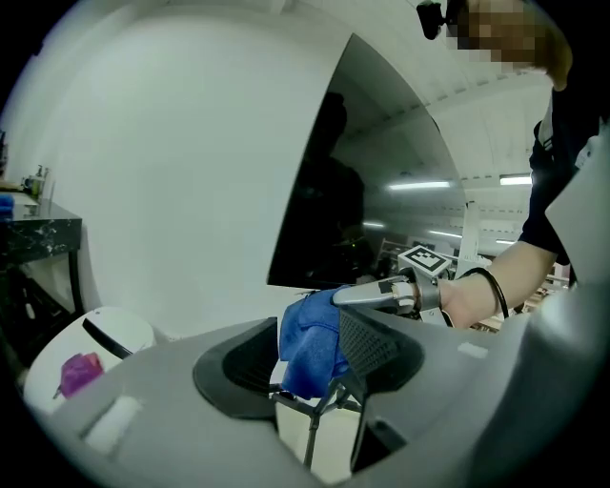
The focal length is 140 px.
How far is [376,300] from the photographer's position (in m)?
0.16

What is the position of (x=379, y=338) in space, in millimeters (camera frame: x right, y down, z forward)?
(34, 46, 56)

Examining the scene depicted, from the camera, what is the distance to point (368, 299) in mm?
163

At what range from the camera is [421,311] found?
0.14 meters

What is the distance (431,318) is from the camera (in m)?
0.13

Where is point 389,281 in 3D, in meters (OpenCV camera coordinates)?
(0.113, 0.057, 0.179)

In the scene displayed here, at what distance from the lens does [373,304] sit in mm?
164

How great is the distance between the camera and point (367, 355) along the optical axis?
63mm

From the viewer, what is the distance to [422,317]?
0.449 feet

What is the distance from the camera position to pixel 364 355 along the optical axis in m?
0.07

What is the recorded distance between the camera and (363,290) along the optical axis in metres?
0.17
